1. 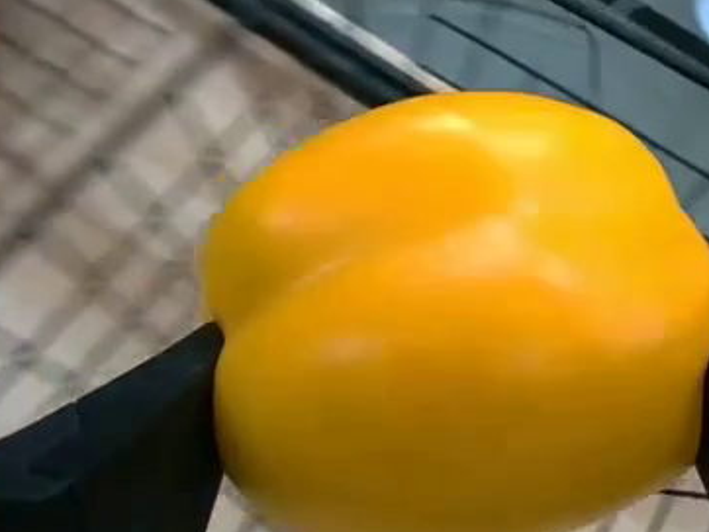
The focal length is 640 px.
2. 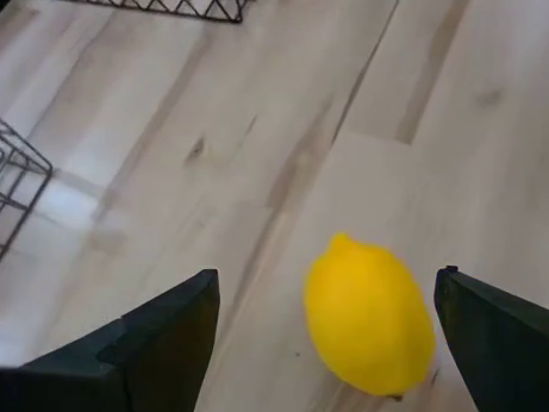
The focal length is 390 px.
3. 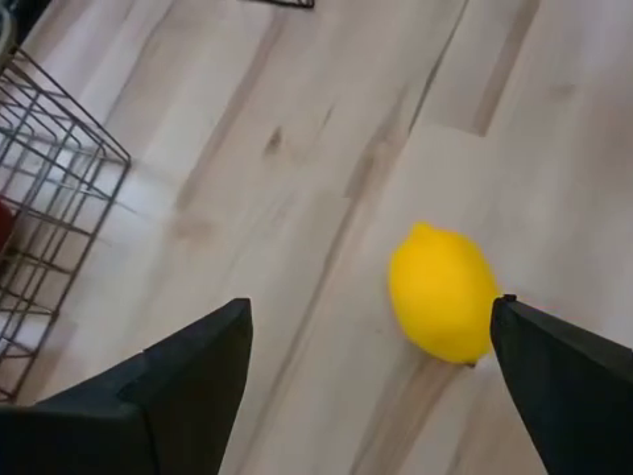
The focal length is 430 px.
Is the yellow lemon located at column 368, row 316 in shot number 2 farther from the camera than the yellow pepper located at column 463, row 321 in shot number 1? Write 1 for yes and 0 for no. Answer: 1
